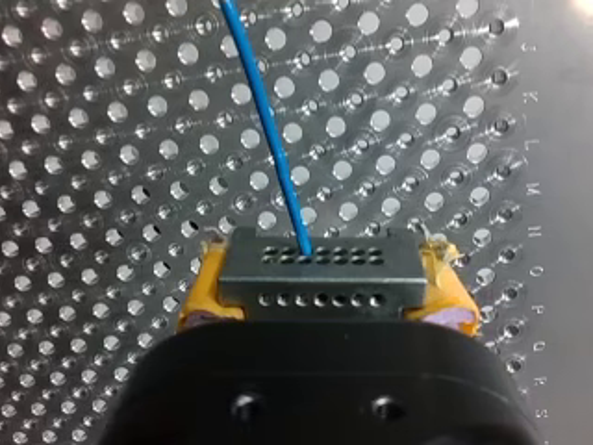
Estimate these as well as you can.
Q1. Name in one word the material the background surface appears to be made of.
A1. Metal

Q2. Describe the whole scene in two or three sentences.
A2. A gripper with orange-yellow fingers has a grey piece with rows of holes between them. A thin blue rod or cable runs from the top of the photo to the piece. Behind them is a shiny grey surface full of holes, with letters marked along its right side.

Q3. When you look at this photo, can you tell me which of the two, the spot at pixel (358, 139) or the spot at pixel (60, 223), is positioned farther away from the camera that took it?
A3. the spot at pixel (60, 223)

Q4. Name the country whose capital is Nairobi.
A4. Kenya

Q5. Please tell me the depth of the spot @ (69, 139) as seen from the camera.
A5. 276 mm

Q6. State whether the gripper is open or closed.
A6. The gripper is partly open, with its fingers on either side of a grey piece.

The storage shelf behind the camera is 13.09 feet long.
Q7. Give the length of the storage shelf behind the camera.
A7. 13.09 feet

